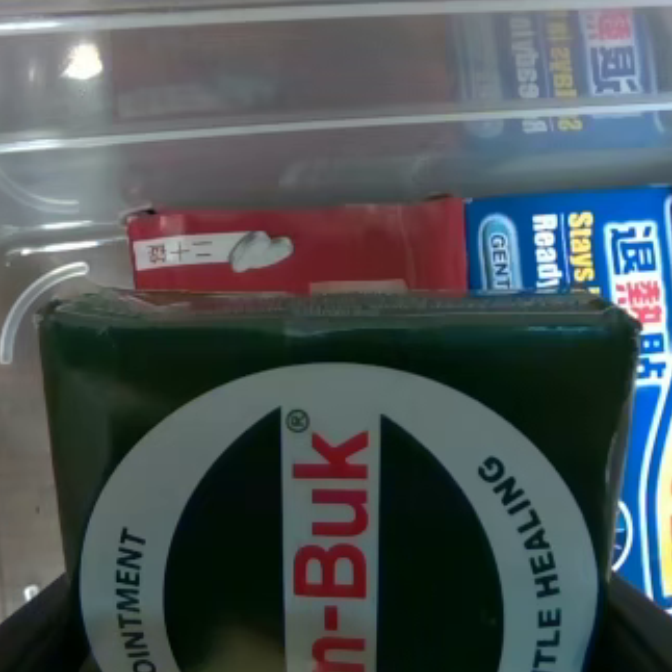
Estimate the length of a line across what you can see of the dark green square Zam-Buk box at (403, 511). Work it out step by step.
True span ≈ 5.8 cm
Edges: (61, 511), (612, 511)
Span in the image = 612 - 61 = 551 px
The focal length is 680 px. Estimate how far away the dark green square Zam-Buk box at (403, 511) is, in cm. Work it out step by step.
Depth = focal length × true span / span in the image = 680 × 5.8 / 551 = 7.2 cm
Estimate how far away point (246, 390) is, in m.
0.067
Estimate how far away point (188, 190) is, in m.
0.166
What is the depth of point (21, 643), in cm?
6.9
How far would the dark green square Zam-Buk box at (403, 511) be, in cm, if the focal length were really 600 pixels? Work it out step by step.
Depth = focal length × true span / span in the image = 600 × 5.8 / 551 = 6.3 cm
